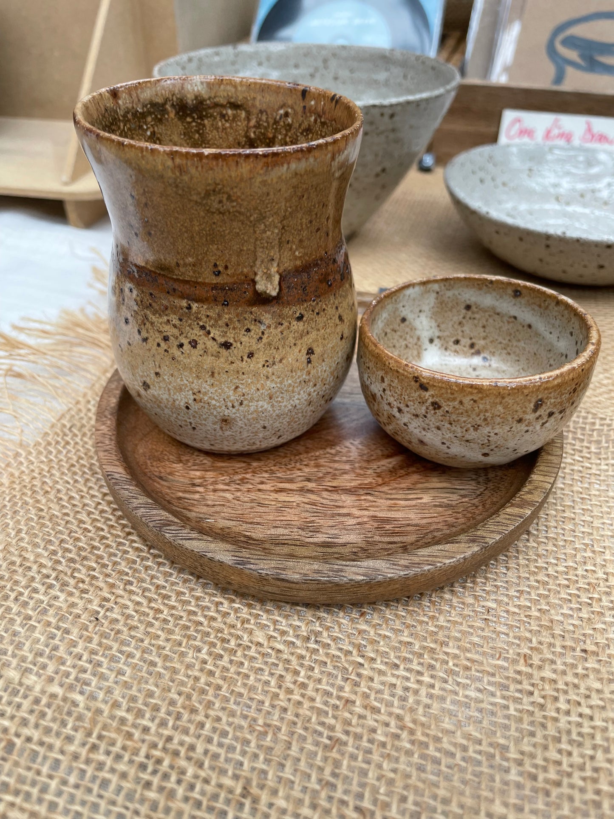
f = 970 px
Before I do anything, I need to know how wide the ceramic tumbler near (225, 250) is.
roughly 67 mm
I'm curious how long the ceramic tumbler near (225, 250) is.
roughly 108 mm
